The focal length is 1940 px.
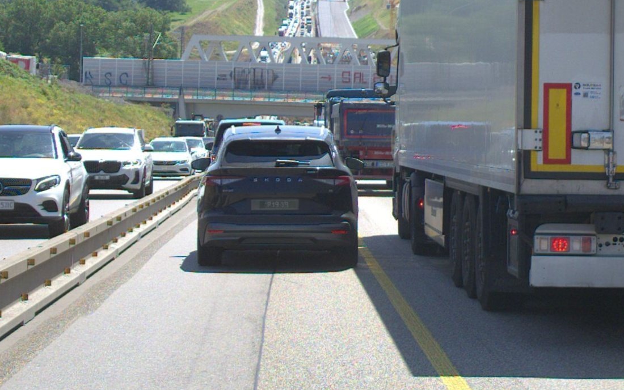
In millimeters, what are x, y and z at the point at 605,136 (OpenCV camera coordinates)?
(1977, -393, 13098)

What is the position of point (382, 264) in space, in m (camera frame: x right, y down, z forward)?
(0.82, 0.81, 22.65)

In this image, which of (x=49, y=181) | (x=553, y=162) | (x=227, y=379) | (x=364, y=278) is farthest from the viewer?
(x=49, y=181)

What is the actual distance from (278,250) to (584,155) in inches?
327

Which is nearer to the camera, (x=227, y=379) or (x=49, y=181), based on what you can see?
(x=227, y=379)

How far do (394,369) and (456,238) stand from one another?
8349 mm

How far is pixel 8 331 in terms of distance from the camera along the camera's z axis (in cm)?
1363

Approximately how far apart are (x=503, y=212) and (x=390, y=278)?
4735mm

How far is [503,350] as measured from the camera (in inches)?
537

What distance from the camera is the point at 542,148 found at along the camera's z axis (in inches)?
513

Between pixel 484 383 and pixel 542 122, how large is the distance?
206 centimetres

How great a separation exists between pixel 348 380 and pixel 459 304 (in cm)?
547

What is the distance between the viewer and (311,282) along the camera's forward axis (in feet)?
65.0

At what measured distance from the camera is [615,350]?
45.3ft

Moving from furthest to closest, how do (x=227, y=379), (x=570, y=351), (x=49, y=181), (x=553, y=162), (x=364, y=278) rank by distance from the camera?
(x=49, y=181) > (x=364, y=278) > (x=570, y=351) > (x=553, y=162) > (x=227, y=379)

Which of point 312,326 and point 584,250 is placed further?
point 312,326

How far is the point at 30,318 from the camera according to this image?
48.1ft

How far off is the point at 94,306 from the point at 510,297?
3723 mm

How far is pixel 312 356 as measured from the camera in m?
13.2

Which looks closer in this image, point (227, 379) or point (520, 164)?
point (227, 379)

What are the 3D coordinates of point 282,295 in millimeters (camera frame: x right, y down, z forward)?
(-276, 935, 18310)

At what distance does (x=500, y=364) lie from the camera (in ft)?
42.5

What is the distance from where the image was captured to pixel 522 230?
15.7 m
